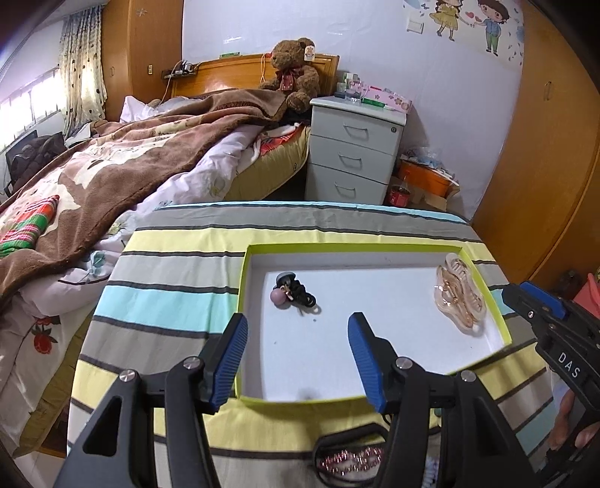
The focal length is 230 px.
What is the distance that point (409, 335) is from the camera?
0.201m

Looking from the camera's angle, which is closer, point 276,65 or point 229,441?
point 229,441

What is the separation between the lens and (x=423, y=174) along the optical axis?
1.005 m

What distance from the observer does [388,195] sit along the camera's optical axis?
1.058 m

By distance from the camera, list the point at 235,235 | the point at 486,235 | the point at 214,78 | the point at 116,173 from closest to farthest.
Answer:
the point at 235,235 < the point at 116,173 < the point at 486,235 < the point at 214,78

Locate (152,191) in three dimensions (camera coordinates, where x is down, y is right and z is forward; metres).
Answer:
(-0.160, -0.346, 0.458)

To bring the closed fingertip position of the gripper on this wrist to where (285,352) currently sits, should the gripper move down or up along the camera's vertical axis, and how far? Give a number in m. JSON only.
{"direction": "down", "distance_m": 0.046}

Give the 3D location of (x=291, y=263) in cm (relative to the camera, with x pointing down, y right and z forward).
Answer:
(0.5, -0.5, 25.0)

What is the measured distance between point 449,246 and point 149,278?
1.233ft

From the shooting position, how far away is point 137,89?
3.748ft

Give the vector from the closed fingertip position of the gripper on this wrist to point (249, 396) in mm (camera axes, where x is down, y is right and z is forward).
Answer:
(74, -37, 26)

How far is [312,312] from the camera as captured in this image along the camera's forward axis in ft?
0.709

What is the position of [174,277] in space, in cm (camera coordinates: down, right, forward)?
(2.1, -13.8, 23.4)

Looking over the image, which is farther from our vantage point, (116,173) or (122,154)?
(122,154)

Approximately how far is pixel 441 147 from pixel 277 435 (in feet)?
4.815

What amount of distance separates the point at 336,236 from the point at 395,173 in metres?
0.961

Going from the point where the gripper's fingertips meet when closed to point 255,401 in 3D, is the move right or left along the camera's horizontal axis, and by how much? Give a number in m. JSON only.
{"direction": "left", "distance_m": 0.026}

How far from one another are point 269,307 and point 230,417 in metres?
0.109

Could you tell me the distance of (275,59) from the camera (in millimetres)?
813

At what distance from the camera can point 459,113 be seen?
0.856 metres

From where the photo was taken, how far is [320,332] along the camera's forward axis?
201mm

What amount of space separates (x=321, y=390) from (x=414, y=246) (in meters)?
0.193

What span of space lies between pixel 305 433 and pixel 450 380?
126 mm

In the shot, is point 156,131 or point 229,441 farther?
point 156,131

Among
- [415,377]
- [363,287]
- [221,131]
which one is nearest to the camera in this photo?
[415,377]

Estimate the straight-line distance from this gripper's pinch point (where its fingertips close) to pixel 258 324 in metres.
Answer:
0.085

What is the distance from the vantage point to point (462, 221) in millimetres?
365
